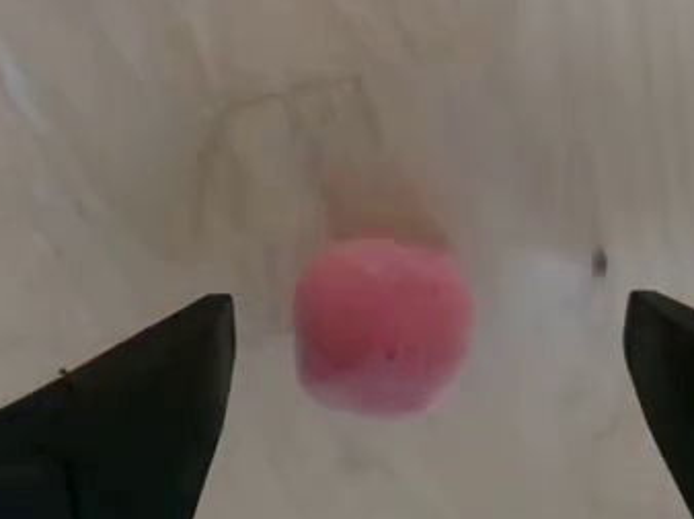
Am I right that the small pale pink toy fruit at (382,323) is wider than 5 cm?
nope

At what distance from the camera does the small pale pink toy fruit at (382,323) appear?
The depth is 11.2 cm.

